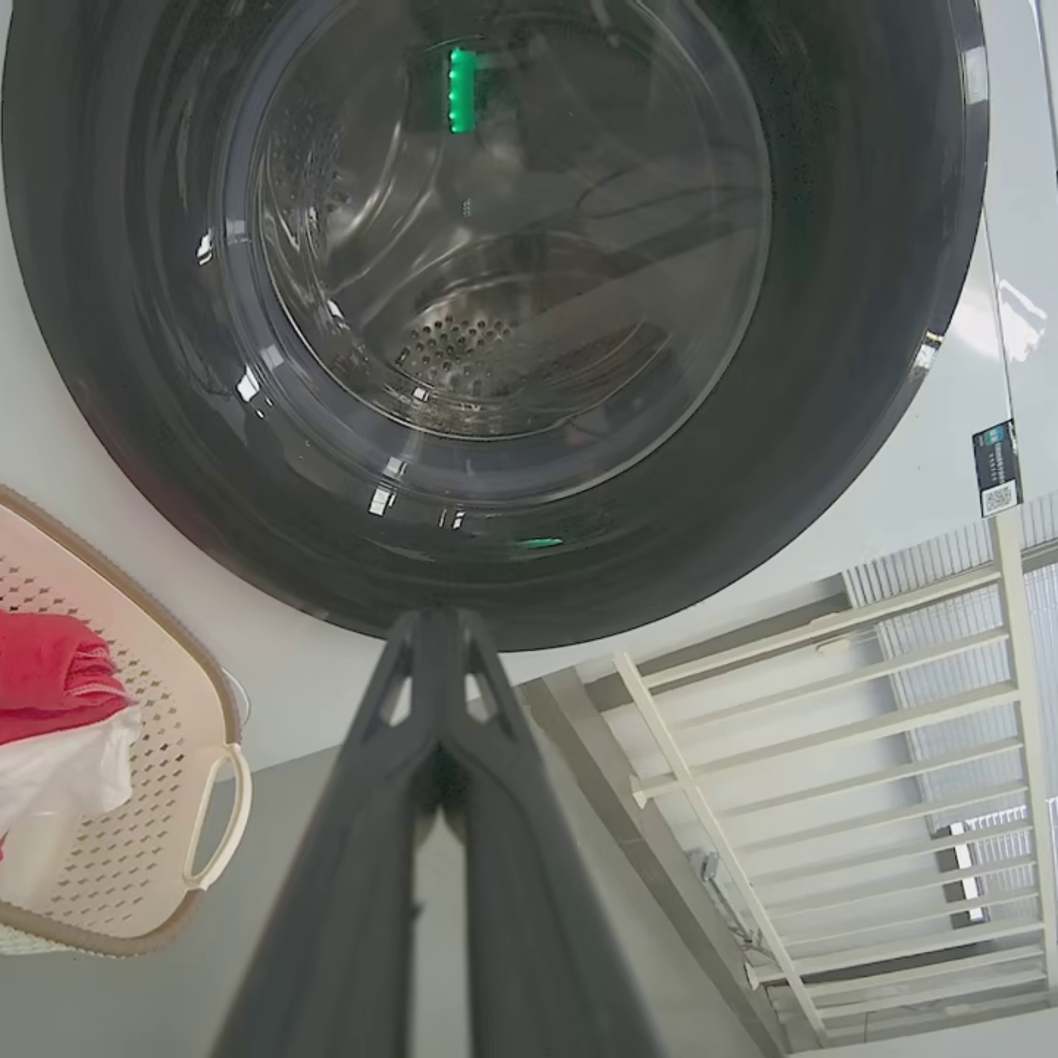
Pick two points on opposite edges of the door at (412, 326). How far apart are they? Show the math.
Real span ≈ 47.1 cm
Opposite edges: (40, 326), (947, 326)
Span in the image = 947 - 40 = 907 px
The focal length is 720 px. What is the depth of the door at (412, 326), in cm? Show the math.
Distance from the camera = focal length * real span / span in the image = 720 * 47.1 / 907 = 37.4 cm
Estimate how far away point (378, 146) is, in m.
0.395
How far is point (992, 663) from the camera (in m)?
1.262
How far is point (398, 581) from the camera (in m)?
0.456
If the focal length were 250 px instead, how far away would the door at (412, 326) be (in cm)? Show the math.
Distance from the camera = focal length * real span / span in the image = 250 * 47.1 / 907 = 13.0 cm
